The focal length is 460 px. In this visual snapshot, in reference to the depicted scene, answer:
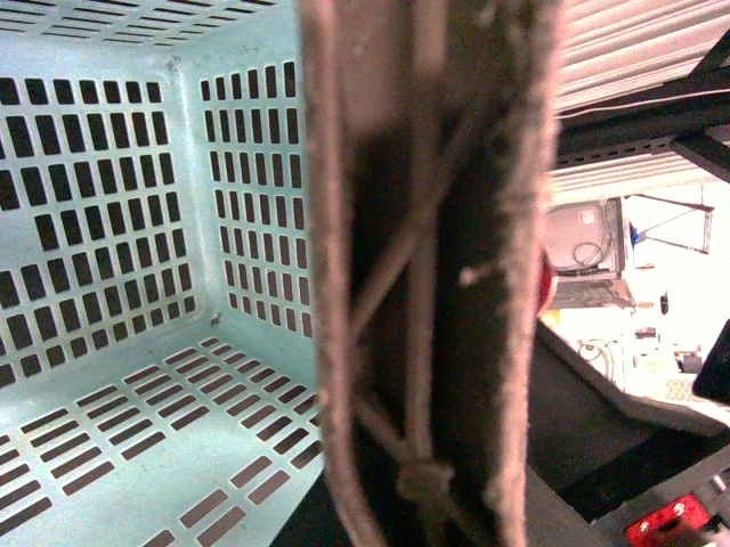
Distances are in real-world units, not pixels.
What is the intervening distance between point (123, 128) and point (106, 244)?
72mm

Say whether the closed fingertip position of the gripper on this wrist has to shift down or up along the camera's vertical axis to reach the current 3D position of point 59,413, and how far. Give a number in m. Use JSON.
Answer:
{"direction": "down", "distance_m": 0.061}

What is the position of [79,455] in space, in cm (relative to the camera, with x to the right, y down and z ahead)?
(-15.9, 9.8, 25.0)

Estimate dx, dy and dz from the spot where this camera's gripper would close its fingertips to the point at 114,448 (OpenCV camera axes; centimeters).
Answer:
(-15.1, 7.5, 15.5)

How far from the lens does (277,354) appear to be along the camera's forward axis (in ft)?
1.076

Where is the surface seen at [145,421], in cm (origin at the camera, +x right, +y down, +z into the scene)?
(-13.4, 8.7, 27.6)

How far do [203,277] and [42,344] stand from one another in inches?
4.28

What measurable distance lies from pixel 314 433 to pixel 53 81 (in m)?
0.240

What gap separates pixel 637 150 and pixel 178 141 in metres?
0.686

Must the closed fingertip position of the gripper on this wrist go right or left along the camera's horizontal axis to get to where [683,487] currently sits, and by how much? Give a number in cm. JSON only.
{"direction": "right", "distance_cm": 3.9}

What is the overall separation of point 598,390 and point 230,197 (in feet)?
0.901

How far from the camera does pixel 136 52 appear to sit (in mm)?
265

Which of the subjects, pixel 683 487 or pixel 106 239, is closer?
pixel 683 487

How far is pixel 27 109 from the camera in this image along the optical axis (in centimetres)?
23.6

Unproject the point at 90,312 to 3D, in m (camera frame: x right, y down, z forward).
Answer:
(-0.173, 0.022, 0.285)

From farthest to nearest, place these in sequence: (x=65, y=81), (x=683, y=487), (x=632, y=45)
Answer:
1. (x=632, y=45)
2. (x=65, y=81)
3. (x=683, y=487)

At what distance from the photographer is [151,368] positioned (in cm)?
31.9

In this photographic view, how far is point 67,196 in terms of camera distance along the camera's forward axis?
0.262 m

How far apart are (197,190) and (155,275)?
6.5 centimetres

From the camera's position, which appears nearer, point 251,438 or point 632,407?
point 632,407

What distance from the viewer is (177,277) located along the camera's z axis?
12.75 inches

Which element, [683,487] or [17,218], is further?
[17,218]

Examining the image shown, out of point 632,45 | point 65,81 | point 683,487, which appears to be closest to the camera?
point 683,487

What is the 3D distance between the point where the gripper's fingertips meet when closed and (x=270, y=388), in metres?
0.220

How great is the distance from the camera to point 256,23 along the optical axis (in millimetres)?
255

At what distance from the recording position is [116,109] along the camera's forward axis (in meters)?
0.268

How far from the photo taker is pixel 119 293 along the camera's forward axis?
0.296 metres
